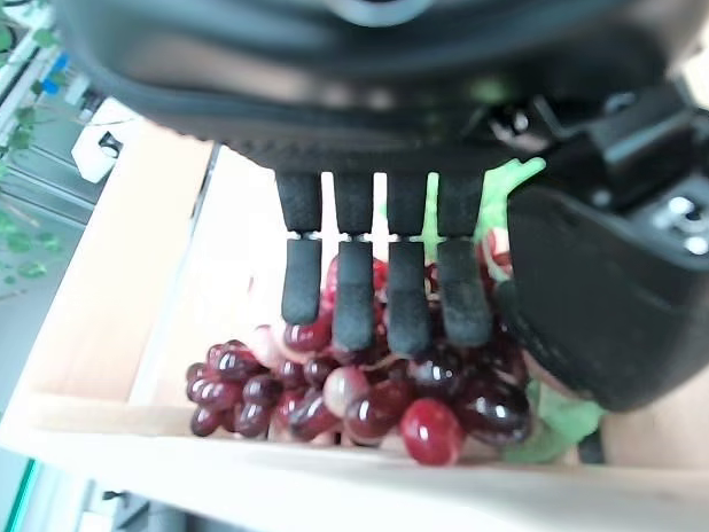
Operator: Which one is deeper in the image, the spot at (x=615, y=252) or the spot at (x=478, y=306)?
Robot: spot at (x=478, y=306)
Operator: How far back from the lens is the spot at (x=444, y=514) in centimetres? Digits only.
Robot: 6.6
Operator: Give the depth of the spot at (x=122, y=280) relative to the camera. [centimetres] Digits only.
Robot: 28.0
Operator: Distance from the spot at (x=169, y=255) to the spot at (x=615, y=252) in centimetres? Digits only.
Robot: 32.1
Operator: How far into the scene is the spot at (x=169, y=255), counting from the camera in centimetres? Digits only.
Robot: 31.0
